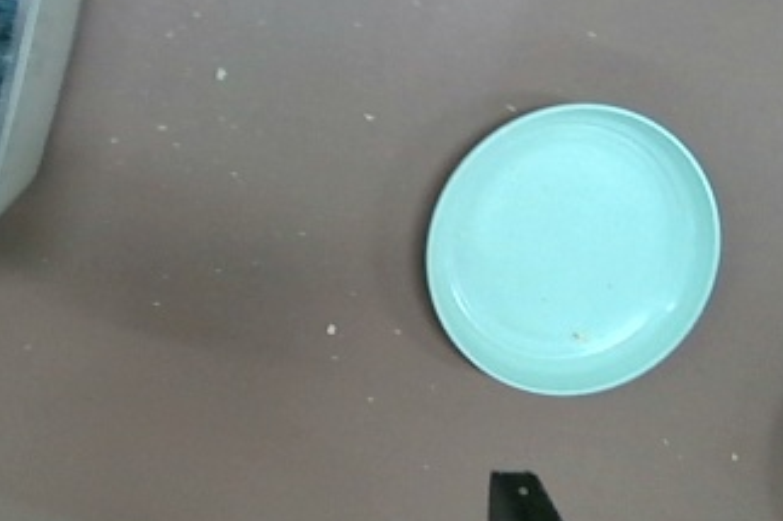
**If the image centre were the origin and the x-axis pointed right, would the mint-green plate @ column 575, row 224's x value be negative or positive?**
positive

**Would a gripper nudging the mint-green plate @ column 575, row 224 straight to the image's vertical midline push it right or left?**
left

